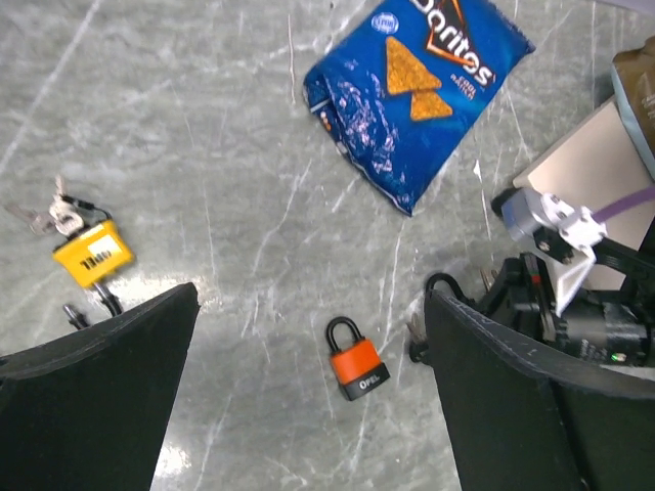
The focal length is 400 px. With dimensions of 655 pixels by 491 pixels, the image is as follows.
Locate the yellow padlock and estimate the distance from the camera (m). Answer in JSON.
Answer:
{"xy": [94, 253], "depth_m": 0.305}

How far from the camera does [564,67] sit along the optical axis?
56.6 cm

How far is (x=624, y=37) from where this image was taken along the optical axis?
0.626m

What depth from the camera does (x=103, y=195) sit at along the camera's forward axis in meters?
0.339

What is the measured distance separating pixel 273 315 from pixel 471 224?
0.251m

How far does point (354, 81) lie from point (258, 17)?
0.422ft

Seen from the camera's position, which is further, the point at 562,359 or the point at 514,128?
the point at 514,128

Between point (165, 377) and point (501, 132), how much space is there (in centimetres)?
50.5

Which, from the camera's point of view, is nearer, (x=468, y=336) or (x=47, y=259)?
(x=468, y=336)

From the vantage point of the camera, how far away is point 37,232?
318 mm

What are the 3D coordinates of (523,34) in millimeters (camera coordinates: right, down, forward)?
(274, -297, 550)

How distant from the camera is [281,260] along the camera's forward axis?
381mm

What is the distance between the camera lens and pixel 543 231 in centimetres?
24.9

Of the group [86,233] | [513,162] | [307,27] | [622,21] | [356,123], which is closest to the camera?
[86,233]

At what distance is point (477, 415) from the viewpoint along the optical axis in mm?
98

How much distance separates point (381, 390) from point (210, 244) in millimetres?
215

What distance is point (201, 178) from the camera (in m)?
0.369

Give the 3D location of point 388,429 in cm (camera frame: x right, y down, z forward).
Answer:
(6.0, 17.6, 38.7)
